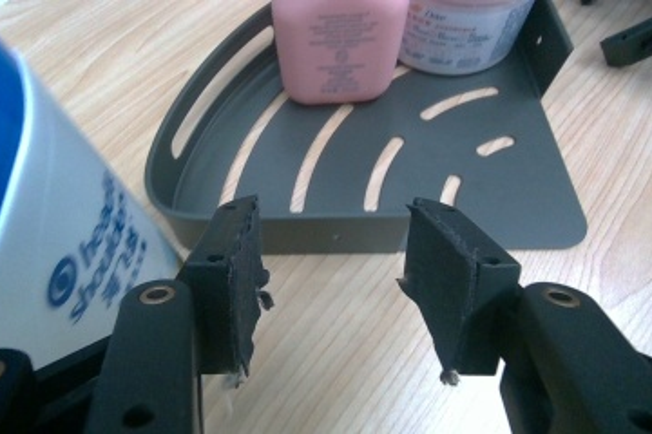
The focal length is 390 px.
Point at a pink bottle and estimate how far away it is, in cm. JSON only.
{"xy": [337, 35], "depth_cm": 20.1}
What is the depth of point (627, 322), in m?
0.18
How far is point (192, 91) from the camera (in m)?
0.22
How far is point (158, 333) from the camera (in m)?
0.06
